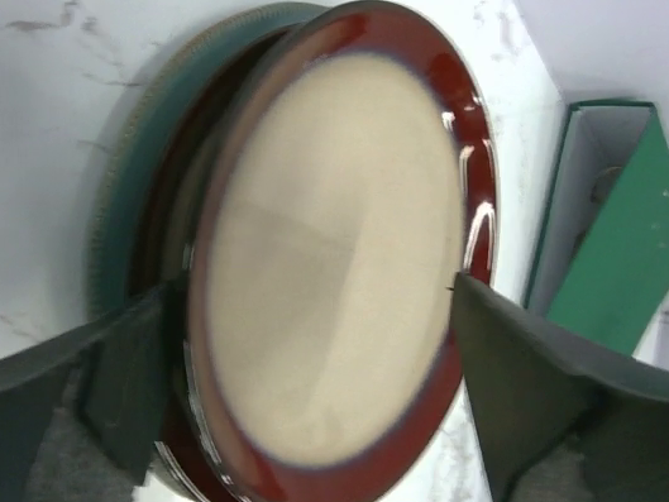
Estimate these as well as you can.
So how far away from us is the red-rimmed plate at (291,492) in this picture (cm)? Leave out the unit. 18.6
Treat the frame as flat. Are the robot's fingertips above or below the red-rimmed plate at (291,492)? above
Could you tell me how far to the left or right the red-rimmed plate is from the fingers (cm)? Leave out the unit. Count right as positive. -0.9
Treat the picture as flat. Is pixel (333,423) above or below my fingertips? below
